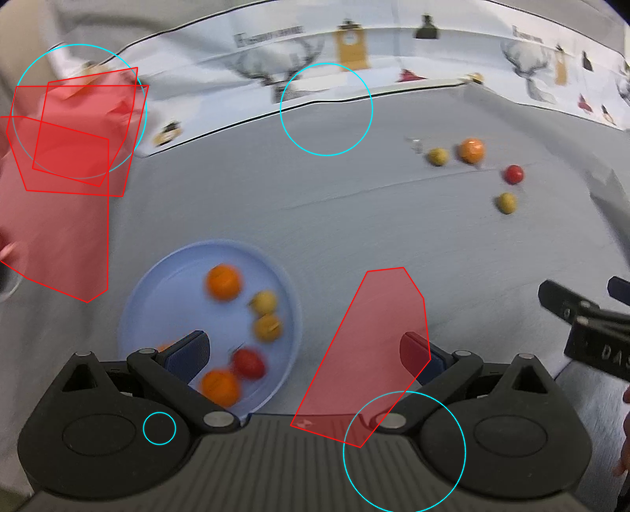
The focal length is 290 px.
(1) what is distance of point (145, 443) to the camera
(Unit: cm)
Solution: 4.6
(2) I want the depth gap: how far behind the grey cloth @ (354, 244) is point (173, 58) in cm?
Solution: 8.3
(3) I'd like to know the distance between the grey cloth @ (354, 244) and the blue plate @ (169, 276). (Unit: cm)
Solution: 21.6
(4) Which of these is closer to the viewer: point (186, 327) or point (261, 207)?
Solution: point (186, 327)
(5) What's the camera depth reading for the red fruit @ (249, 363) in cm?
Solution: 25.0
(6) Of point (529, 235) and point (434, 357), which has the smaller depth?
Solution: point (434, 357)
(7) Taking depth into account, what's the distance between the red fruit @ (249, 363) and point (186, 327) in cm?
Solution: 8.9
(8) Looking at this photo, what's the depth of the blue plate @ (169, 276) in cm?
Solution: 31.2
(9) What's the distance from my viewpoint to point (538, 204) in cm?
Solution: 33.0
